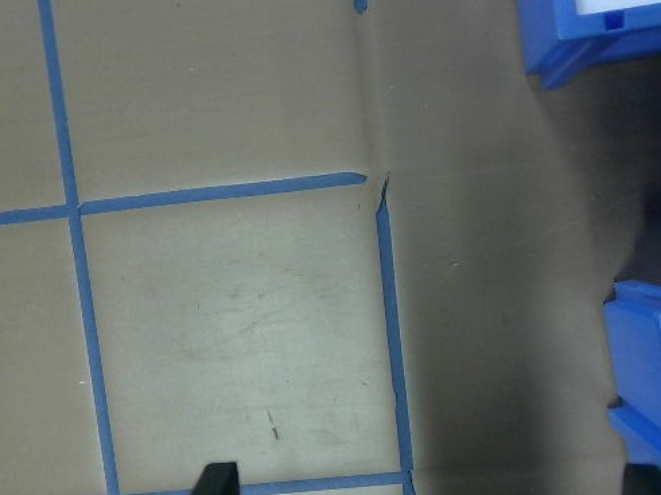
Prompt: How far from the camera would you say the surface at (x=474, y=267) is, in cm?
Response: The surface at (x=474, y=267) sits about 46.9 cm away.

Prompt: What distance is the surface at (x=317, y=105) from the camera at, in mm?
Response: I'd estimate 479 mm.

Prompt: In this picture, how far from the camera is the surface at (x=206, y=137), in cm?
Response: The camera is 48.9 cm from the surface at (x=206, y=137).

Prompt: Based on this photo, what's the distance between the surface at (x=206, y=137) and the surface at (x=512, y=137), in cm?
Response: My estimate is 23.2 cm.

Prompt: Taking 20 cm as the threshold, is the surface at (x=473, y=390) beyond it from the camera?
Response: Yes

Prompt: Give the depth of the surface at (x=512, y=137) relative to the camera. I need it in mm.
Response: Roughly 463 mm from the viewpoint.

